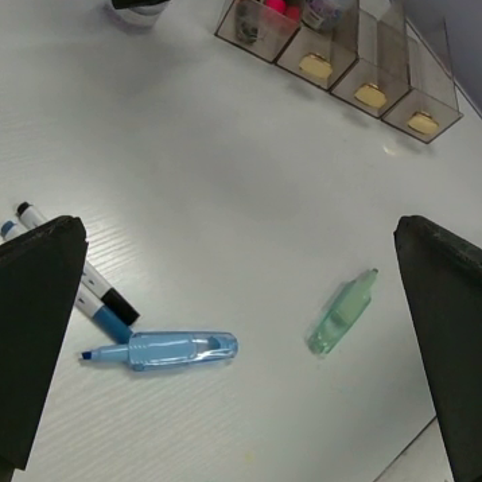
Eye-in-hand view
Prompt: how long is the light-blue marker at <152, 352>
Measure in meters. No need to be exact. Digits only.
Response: 0.11

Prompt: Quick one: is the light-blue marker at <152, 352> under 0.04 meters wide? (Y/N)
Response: Y

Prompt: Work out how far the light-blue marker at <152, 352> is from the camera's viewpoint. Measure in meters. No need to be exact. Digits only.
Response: 0.38

